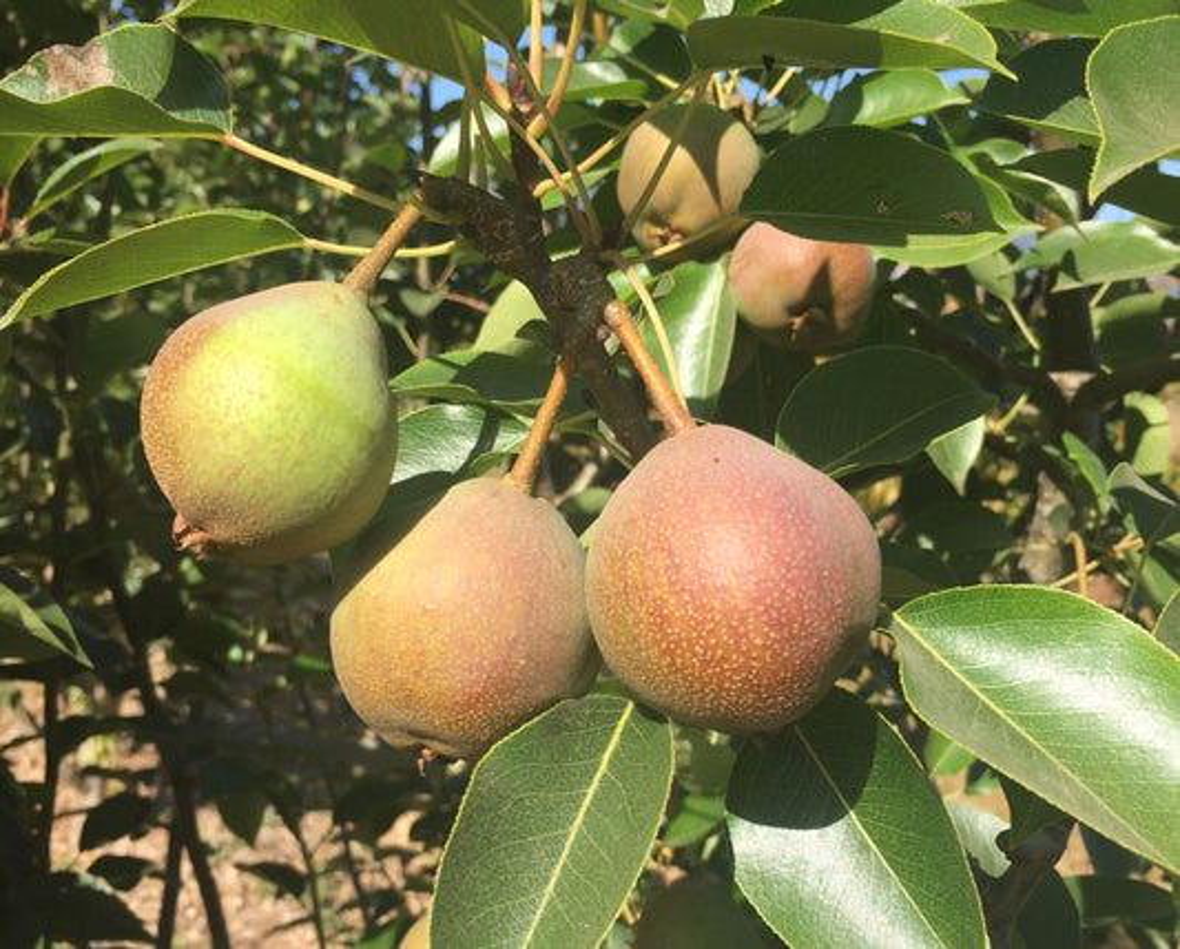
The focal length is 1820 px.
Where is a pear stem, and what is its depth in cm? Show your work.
Location: (541, 430)
Edges: (519, 487), (567, 361)
Size in the image = sqrt((567 - 519)^2 + (487 - 361)^2) = 135 px
True size: about 3.5 cm
Distance from the camera = focal length * true size / size in the image = 1820 * 3.5 / 135 = 47.2 cm
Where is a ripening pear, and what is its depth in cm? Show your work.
Location: (731, 582)
Edges: (685, 432), (775, 728)
Size in the image = sqrt((775 - 685)^2 + (728 - 432)^2) = 309 px
True size: about 7.2 cm
Distance from the camera = focal length * true size / size in the image = 1820 * 7.2 / 309 = 42.4 cm
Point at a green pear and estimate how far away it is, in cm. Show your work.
Location: (271, 423)
Edges: (229, 558), (317, 282)
Size in the image = sqrt((317 - 229)^2 + (558 - 282)^2) = 290 px
True size: about 6.9 cm
Distance from the camera = focal length * true size / size in the image = 1820 * 6.9 / 290 = 43.3 cm
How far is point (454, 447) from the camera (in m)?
0.536
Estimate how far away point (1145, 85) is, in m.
0.432
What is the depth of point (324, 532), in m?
0.439
